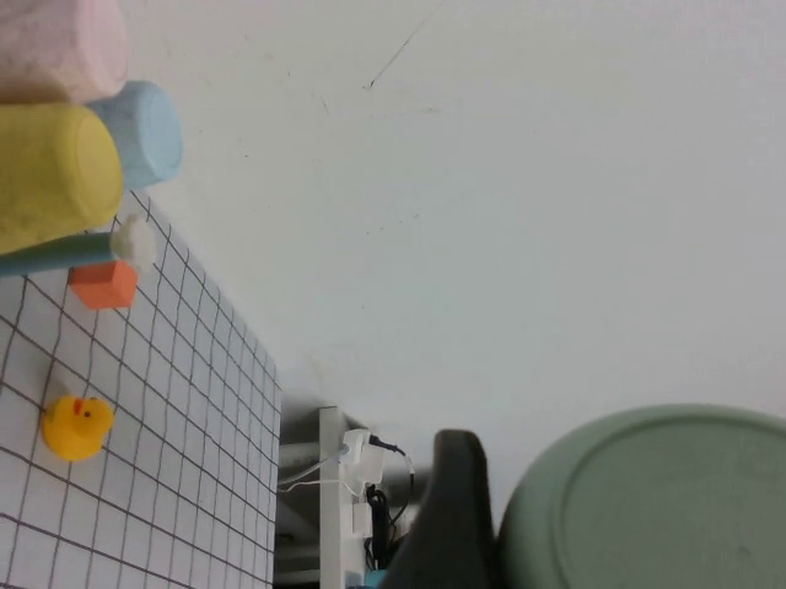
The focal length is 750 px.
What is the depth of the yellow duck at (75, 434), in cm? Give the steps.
Physical size ≈ 5.2 cm
Endpoints: (72, 462), (80, 397)
Apparent size = √((80 - 72)² + (462 - 397)²) = 65 px
Depth = focal length · physical size / apparent size = 750 · 5.2 / 65 = 60.0 cm
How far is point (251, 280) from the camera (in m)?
0.928
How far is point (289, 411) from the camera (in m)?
1.258
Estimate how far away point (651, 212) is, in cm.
81.7
